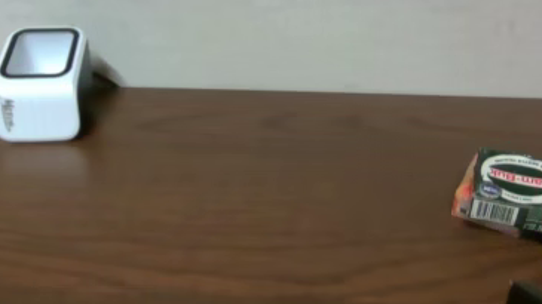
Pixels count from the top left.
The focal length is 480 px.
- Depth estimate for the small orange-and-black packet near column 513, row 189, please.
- About 37.1 cm.
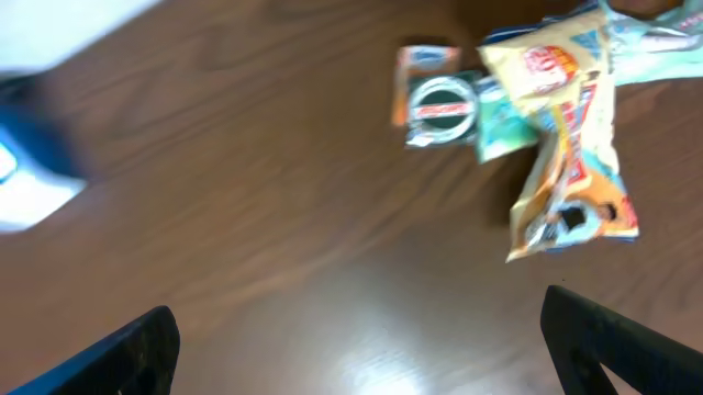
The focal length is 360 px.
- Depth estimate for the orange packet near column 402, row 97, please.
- About 35.3 cm.
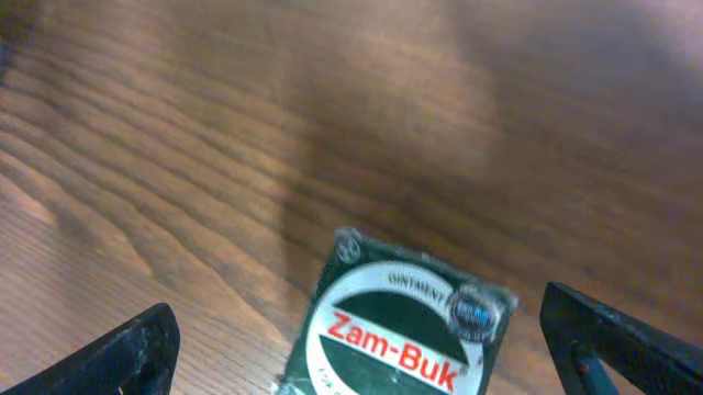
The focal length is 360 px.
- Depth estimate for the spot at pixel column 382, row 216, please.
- About 14.4 cm.
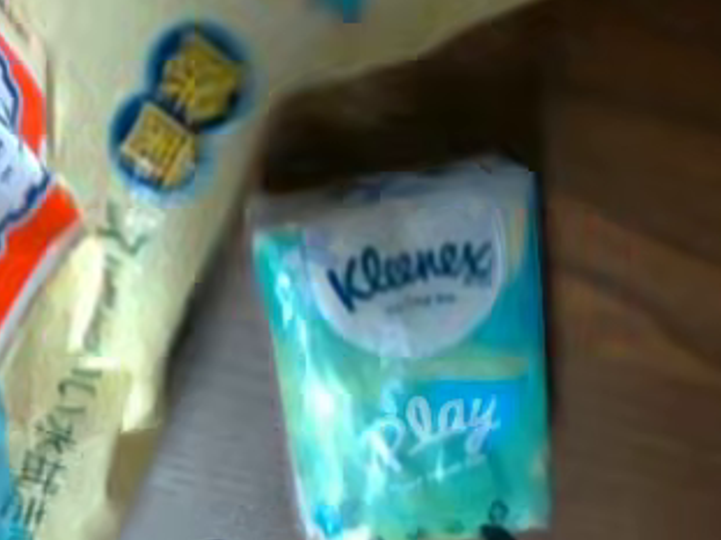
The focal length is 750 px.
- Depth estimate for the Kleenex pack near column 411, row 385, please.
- About 13.8 cm.
